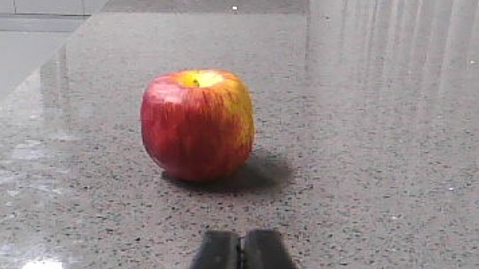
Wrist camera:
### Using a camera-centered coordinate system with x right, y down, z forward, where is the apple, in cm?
(-2.7, 0.7, 38.9)

